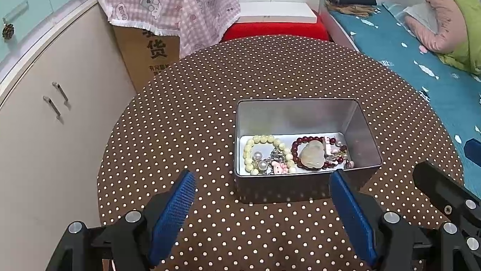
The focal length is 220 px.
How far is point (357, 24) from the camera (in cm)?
123.1
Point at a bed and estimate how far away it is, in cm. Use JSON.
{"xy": [442, 86], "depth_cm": 87.2}
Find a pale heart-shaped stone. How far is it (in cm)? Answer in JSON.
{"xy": [311, 156], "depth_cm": 26.5}
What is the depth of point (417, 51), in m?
1.087
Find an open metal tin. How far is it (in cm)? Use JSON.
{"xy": [365, 133], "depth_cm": 23.2}
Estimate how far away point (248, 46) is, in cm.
45.8
